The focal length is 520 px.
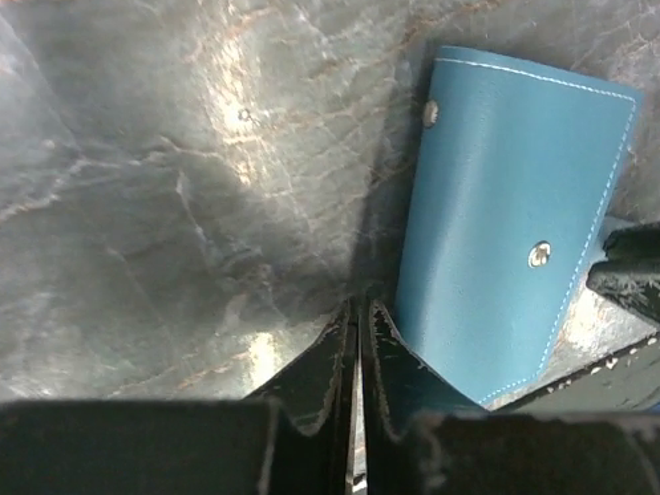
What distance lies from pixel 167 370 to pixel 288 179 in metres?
0.057

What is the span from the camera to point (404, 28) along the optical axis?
0.402 feet

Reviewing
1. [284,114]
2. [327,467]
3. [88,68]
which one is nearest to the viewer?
[327,467]

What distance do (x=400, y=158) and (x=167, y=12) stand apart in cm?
6.6

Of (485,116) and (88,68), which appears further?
(485,116)

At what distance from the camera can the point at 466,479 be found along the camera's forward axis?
3.4cm

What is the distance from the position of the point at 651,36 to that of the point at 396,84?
0.100 meters

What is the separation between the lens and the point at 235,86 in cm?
11.1

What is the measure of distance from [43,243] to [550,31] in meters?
0.139

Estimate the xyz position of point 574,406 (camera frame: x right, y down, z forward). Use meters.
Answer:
(0.119, 0.077, 0.244)

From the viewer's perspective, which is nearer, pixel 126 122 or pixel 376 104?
pixel 126 122

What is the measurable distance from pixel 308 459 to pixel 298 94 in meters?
0.086

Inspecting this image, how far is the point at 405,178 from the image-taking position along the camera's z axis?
0.141 m

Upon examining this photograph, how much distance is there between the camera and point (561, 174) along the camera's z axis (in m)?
0.141

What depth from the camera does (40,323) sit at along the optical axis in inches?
4.49

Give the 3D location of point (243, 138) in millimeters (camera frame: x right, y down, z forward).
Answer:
(-19, -24, 117)

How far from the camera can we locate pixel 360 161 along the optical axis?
0.133 metres

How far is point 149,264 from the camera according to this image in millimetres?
119

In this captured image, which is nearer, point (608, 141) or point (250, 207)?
point (250, 207)

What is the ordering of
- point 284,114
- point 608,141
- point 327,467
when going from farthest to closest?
point 608,141 → point 284,114 → point 327,467

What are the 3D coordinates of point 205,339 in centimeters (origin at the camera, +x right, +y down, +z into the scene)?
(-3.1, 2.3, 13.4)

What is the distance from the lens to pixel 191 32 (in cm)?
10.3

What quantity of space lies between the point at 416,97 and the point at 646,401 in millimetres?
252
